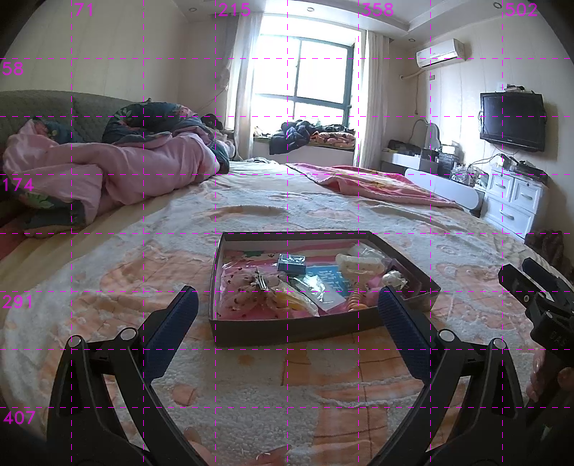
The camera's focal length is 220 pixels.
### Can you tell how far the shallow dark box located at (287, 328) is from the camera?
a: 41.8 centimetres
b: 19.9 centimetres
b

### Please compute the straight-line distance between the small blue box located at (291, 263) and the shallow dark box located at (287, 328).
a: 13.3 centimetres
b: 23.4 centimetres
a

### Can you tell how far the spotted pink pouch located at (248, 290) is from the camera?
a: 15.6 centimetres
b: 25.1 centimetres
b

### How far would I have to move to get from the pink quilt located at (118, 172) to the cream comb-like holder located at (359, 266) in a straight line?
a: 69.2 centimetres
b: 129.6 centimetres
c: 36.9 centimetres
a

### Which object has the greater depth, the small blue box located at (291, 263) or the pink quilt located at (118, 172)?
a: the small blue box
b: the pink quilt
b

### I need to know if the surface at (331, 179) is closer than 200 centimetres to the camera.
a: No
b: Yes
b

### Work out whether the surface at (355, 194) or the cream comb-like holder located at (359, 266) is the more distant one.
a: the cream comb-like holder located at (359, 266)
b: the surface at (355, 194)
b

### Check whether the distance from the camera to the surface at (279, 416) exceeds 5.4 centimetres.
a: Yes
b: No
a

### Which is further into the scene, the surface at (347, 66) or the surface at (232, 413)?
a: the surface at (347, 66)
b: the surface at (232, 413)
a

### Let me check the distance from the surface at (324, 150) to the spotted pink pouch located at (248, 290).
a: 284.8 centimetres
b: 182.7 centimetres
a

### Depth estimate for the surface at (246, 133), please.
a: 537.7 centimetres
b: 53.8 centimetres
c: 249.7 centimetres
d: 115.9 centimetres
c

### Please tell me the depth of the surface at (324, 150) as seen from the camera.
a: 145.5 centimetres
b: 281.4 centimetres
b

